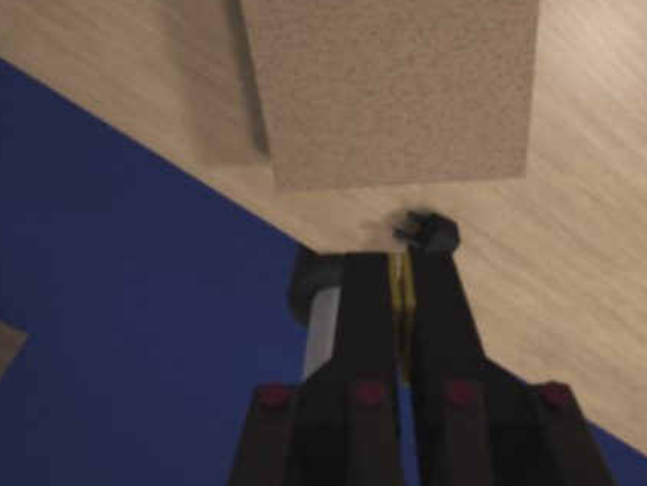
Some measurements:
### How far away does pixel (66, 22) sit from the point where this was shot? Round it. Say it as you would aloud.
Forty-two centimetres

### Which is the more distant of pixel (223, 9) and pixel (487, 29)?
Pixel (223, 9)

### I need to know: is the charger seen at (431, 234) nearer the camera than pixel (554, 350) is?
Yes

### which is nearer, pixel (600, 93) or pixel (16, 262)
Pixel (600, 93)

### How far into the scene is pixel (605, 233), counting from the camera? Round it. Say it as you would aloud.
Forty-nine centimetres

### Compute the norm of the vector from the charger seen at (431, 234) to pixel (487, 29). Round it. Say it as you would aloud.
Eighteen centimetres

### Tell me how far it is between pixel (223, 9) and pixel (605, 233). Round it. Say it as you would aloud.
Thirty-six centimetres

